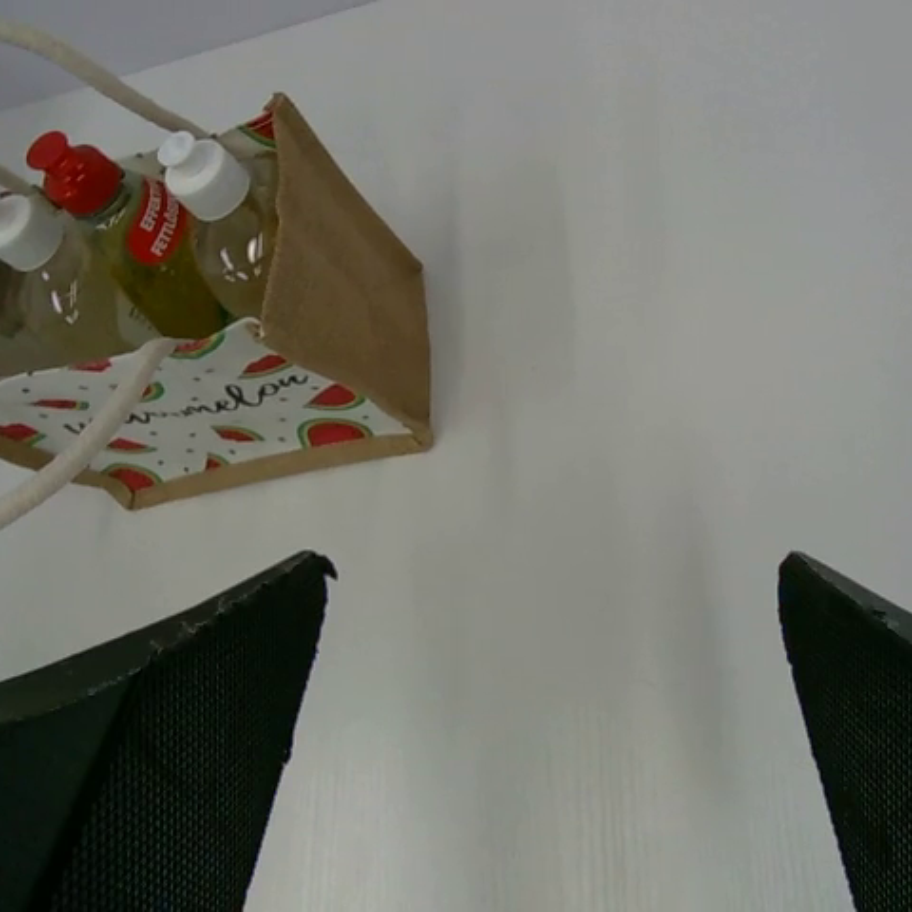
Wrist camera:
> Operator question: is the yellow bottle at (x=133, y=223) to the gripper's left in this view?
Yes.
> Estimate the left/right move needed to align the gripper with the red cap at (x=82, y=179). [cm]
20.3 cm to the left.
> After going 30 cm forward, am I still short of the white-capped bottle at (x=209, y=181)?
No.
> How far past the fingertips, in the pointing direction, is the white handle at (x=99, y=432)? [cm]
11.9 cm.
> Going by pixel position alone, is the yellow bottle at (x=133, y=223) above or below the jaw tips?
Above.
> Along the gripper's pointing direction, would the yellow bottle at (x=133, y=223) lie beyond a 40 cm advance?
No.
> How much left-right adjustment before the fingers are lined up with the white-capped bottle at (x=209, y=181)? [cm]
15.0 cm to the left.
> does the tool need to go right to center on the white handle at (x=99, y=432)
No.
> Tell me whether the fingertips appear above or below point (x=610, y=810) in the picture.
Above.
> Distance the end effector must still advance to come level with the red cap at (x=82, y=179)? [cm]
21.7 cm.
